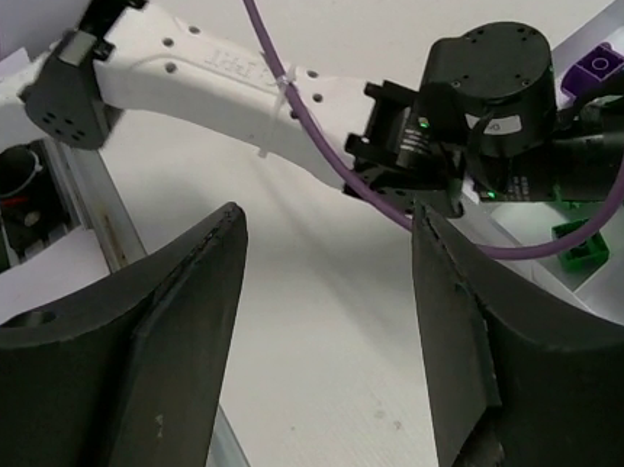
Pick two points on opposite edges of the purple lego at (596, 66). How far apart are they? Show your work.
Real size ≈ 5.5 cm
Edges: (565, 92), (615, 52)
Apparent size = √((615 − 565)² + (92 − 52)²) = 64 px
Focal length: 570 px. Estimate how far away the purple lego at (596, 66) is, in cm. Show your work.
Depth = focal length × real size ÷ apparent size = 570 × 5.5 ÷ 64 = 49.0 cm
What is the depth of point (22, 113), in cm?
48.6
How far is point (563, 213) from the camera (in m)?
0.466
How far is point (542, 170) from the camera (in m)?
0.337
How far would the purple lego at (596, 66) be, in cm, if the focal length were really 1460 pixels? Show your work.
Depth = focal length × real size ÷ apparent size = 1460 × 5.5 ÷ 64 = 125.5 cm
